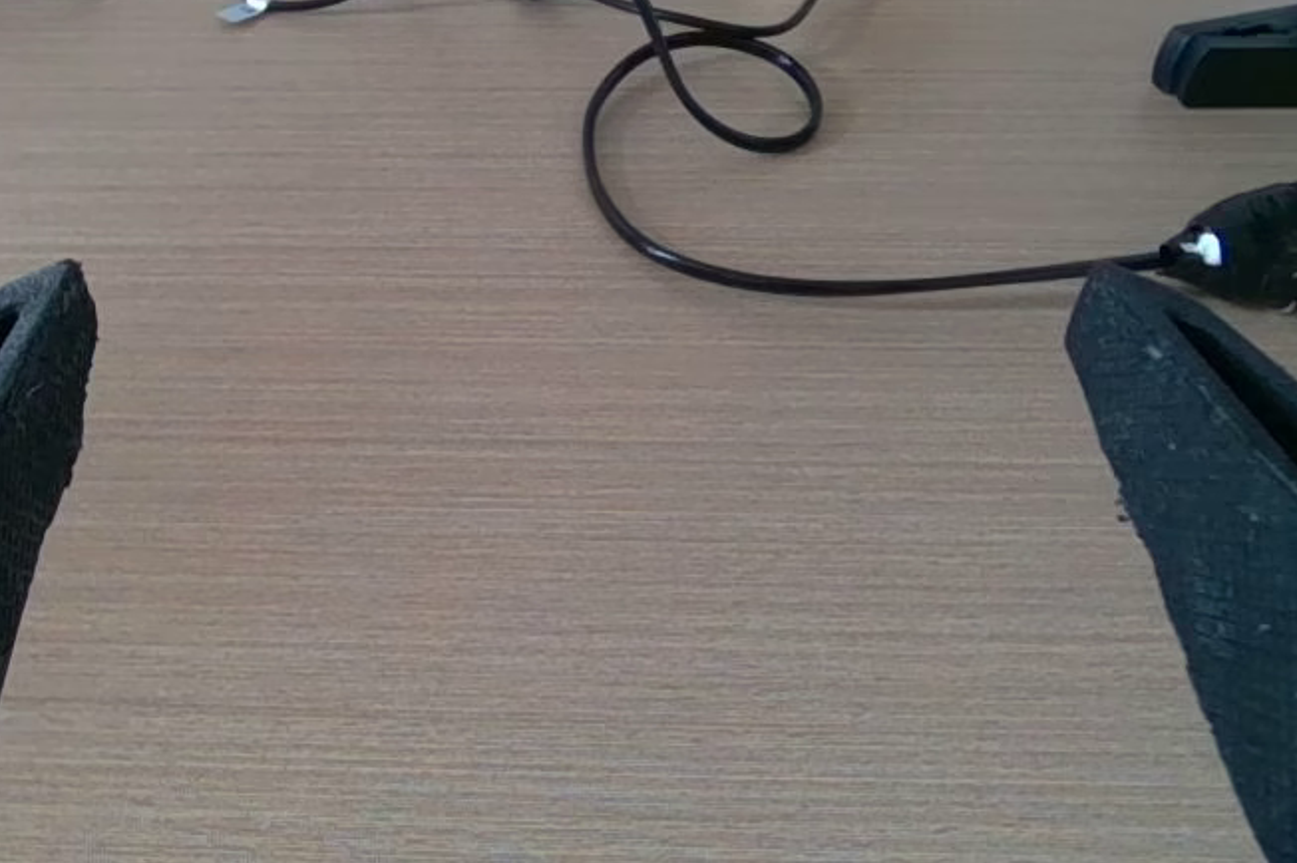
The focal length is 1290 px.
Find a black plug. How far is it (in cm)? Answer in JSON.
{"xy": [1278, 245], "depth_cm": 31.1}
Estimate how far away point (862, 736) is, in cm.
23.4
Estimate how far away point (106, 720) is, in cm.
24.0
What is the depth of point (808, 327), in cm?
31.8
